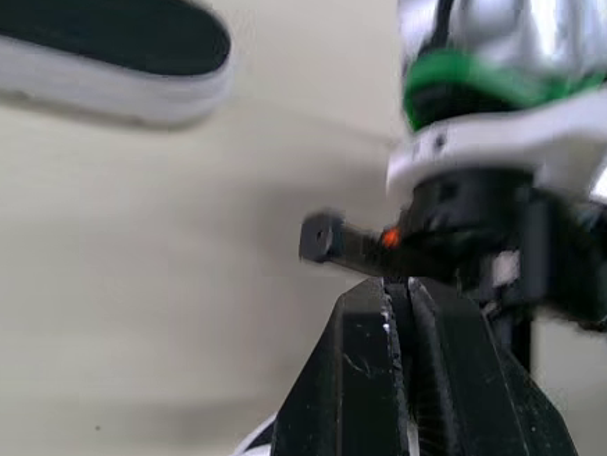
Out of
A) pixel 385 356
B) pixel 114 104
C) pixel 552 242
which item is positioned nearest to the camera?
pixel 385 356

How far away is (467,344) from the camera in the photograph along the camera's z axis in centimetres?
6.9

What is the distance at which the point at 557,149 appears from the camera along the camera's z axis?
13.8 centimetres

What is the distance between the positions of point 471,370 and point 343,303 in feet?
0.072

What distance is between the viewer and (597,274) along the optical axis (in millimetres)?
151

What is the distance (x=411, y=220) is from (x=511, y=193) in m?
0.030

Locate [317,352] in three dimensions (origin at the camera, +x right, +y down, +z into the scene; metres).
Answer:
(0.002, 0.017, 0.073)

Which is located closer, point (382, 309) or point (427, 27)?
point (382, 309)

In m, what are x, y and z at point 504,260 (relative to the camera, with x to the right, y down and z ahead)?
(0.056, 0.009, 0.147)

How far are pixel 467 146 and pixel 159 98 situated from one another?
0.141 meters

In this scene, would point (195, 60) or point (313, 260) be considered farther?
point (195, 60)

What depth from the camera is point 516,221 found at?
0.479 ft

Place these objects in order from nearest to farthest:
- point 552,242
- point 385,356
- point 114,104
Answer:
point 385,356 < point 552,242 < point 114,104

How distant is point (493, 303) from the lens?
147 mm

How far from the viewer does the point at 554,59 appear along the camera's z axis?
160 mm

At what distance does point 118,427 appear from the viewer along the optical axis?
6.22 inches

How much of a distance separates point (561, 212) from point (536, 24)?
0.060m

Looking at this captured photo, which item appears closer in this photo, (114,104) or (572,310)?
(572,310)

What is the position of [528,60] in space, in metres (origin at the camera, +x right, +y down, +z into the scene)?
(0.067, -0.050, 0.160)

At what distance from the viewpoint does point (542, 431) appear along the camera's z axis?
6.0 cm

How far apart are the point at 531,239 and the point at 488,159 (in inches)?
1.01

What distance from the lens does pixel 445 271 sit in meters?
0.165

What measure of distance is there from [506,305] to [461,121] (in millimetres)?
54
